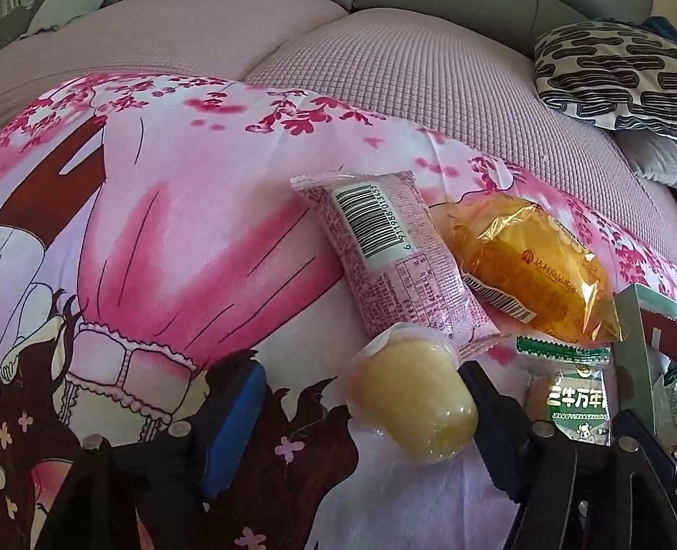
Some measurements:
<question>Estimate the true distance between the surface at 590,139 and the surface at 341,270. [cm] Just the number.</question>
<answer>39</answer>
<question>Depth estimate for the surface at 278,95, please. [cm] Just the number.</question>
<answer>22</answer>
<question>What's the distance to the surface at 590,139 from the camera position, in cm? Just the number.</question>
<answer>29</answer>
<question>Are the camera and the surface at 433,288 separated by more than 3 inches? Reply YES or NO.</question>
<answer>YES</answer>
